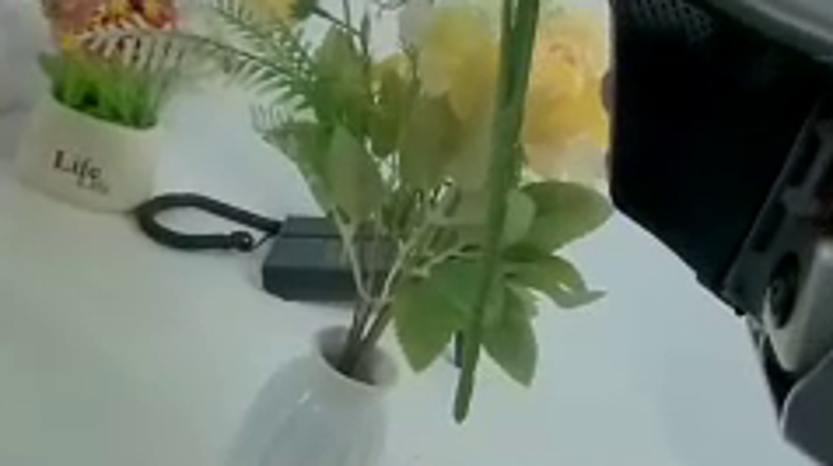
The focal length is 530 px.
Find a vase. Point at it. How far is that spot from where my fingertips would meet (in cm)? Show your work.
Where the fingertips would meet: at (469, 465), depth ≈ 11.0 cm
Vase: at (313, 432), depth ≈ 18.8 cm
Ahead = object depth - fingertip depth = 18.8 - 11.0 = 7.8 cm
Right of the fingertips ≈ -5.3 cm
Down from the fingertips ≈ 2.6 cm
Distance = √(ahead² + right² + down²) = √(7.8² + (-5.3)² + 2.6²) = 9.8 cm
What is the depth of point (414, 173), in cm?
18.4
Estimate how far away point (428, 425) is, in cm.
38.2
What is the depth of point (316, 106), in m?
0.198
